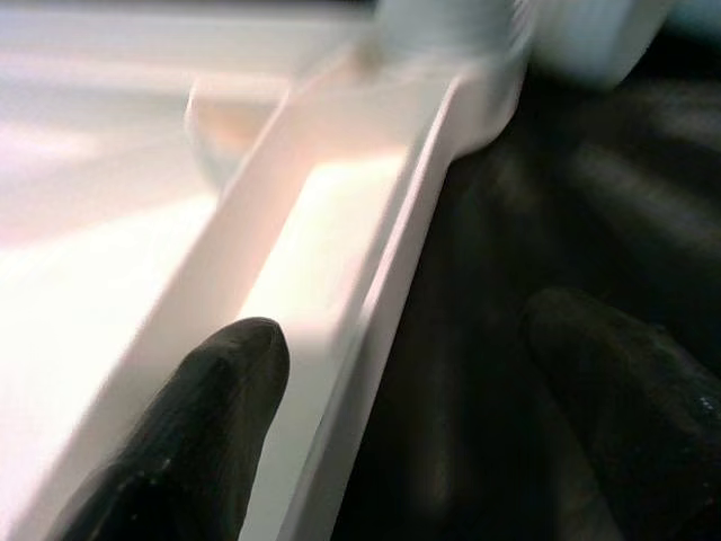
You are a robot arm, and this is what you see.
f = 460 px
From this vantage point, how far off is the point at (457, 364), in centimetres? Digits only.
14.8
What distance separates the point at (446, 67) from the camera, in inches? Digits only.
7.1
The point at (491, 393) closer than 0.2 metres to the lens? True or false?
True.
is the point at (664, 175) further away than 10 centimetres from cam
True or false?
True.
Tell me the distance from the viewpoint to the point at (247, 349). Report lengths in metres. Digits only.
0.082
